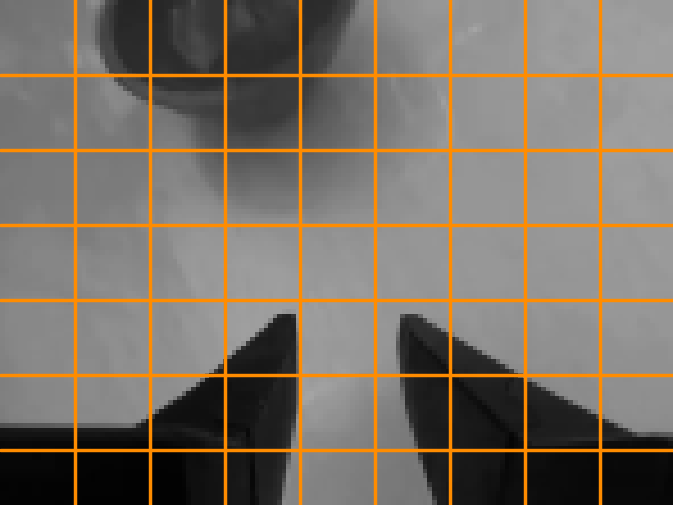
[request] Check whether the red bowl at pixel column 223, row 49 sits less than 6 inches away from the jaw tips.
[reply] no
